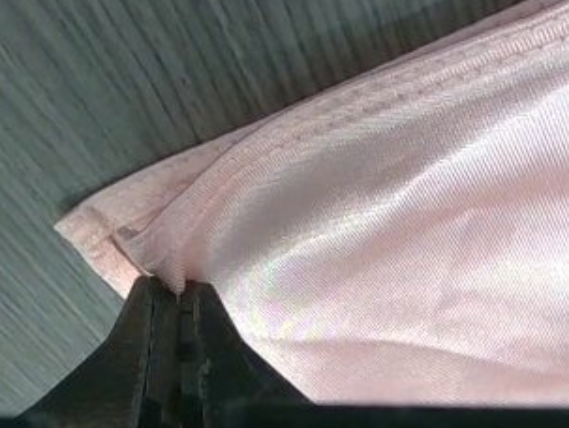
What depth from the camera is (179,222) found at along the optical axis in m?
0.142

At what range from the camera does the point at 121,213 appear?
0.473 feet

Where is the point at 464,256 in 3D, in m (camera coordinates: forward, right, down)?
(0.150, 0.035, 0.008)

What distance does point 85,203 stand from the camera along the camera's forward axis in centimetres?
14.4

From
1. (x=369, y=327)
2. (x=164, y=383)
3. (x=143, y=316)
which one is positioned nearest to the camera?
(x=164, y=383)

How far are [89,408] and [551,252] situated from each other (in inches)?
4.01

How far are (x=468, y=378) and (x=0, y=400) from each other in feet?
0.395

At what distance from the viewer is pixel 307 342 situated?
16.9 cm

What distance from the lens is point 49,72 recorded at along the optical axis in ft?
0.411

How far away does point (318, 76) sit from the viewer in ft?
0.417

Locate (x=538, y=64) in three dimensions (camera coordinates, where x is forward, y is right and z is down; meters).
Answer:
(0.123, 0.040, -0.024)

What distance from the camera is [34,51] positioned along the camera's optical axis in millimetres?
123

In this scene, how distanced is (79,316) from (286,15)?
8.9 centimetres

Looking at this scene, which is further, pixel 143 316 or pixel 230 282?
pixel 230 282

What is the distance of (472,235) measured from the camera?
0.483 feet

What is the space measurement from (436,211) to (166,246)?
2.07 inches

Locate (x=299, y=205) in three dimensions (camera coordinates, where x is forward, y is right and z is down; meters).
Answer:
(0.141, 0.002, -0.002)

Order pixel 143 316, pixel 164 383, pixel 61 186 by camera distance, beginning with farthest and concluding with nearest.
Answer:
pixel 61 186 > pixel 143 316 > pixel 164 383

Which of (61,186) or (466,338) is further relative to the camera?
(466,338)

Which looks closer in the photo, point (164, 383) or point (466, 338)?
point (164, 383)

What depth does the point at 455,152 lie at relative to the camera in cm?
13.4

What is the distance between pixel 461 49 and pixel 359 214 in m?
0.036

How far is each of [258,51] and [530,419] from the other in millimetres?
96
